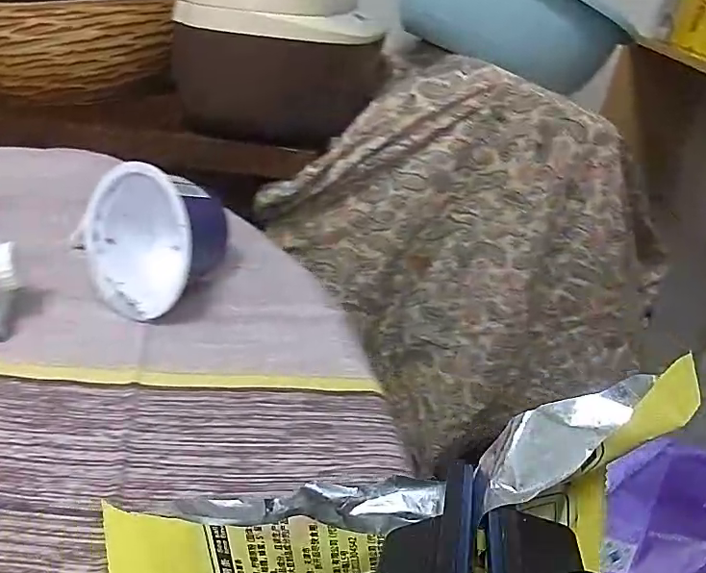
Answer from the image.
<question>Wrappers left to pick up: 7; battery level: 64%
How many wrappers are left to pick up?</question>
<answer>7 wrappers</answer>
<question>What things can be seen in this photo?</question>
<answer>A tipped-over cup on a striped tablecloth, a torn yellow wrapper, a purple wrapper, a patterned cloth, a woven basket, a brown and cream container and a blue basin.</answer>
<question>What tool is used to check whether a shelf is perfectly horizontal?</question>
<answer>A spirit level</answer>
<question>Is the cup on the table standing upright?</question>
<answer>No, it's on its side.</answer>
<question>Quick one: the paper cup near (148, 246) or the yellow snack wrapper near (208, 563), which is farther out from the camera? Use a full sentence.</question>
<answer>For the yellow snack wrapper near (208, 563) versus the paper cup near (148, 246), the deeper object is the paper cup.</answer>
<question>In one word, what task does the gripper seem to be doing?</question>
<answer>Cleaning</answer>
<question>Depth reading at the spot at (469, 117)? Use a full sentence.</question>
<answer>The spot at (469, 117) is at a depth of 613mm.</answer>
